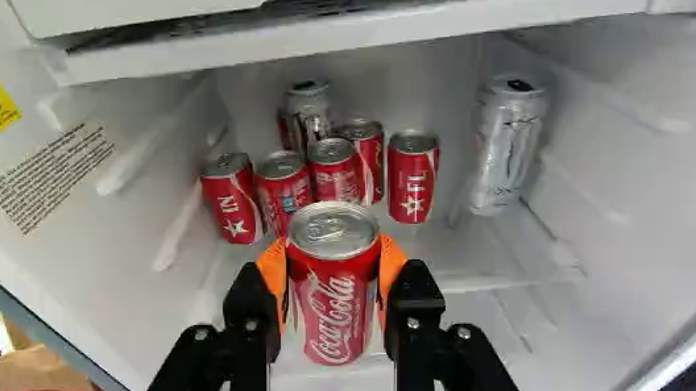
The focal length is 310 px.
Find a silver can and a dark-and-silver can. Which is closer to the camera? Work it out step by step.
Silver can: pixel (506, 146), depth ≈ 32.1 cm
Dark-and-silver can: pixel (306, 109), depth ≈ 36.3 cm
Comparison: 32.1 < 36.3
Answer: silver can
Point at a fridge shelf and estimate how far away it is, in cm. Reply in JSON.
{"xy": [455, 250], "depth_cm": 53.4}
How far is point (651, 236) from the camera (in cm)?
23.6
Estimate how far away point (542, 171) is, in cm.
34.9
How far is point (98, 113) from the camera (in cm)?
22.0
